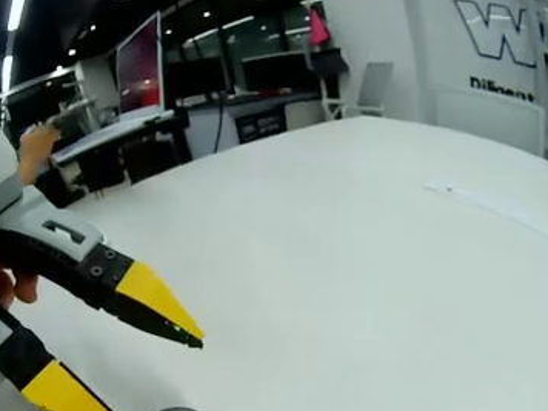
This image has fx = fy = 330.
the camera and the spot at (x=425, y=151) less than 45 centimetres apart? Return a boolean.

False

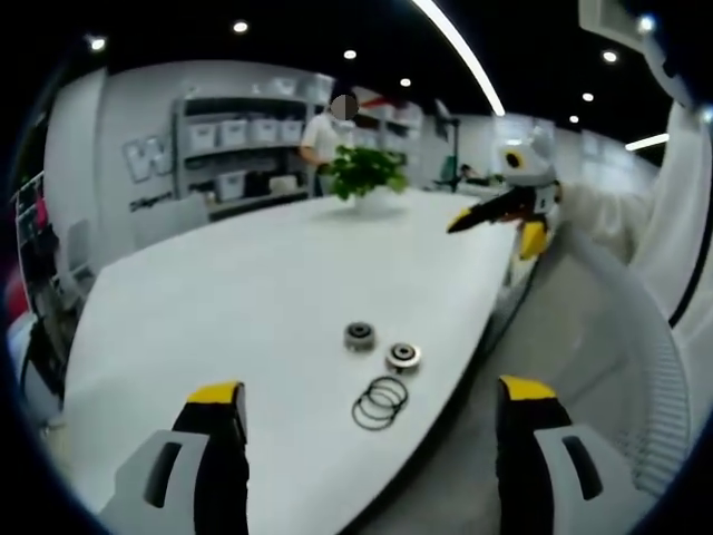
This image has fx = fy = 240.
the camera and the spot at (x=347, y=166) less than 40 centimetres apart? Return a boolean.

False

